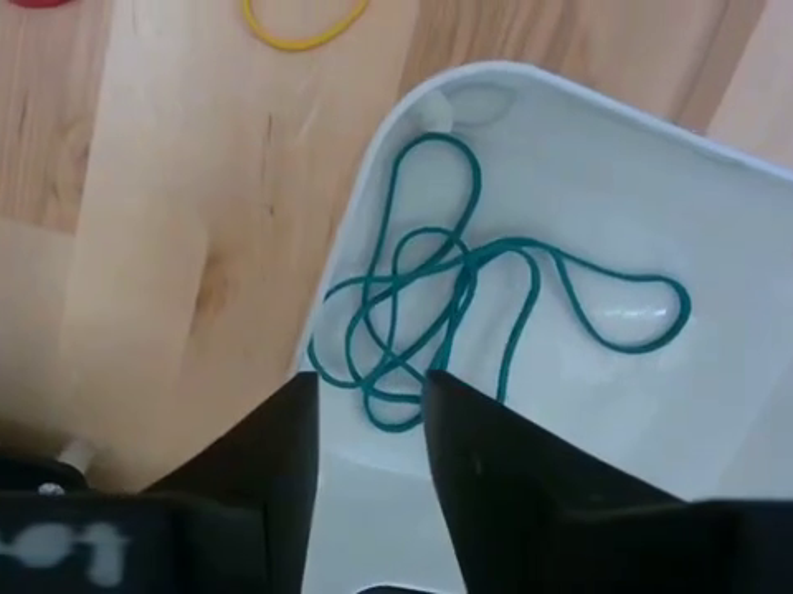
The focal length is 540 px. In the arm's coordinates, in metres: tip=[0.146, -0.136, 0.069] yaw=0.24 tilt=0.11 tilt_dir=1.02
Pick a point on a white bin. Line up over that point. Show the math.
White bin: at (716, 414)
Going straight down, the gripper lands at: (336, 297)
Offset right in the picture ≈ 0.147 m
Offset up in the picture ≈ -0.049 m
Picture right, in the arm's axes = (cos(yaw), sin(yaw)) = (cos(0.24), sin(0.24)) = (0.971, 0.238)
Picture up, in the arm's axes = (-sin(yaw), cos(yaw)) = (-0.238, 0.971)
Move = offset right × picture right + offset up × picture up = 0.147 × (0.971, 0.238) + (-0.049) × (-0.238, 0.971) = (0.154, -0.013) m
Goal = tip + move = (0.146, -0.136) + (0.154, -0.013) = (0.300, -0.149) m
Length of the move = √(0.154² + (-0.013)²) = 0.155 m
Lined up before moving (within 0.02 m)? 0.155 ≥ 0.02, so no
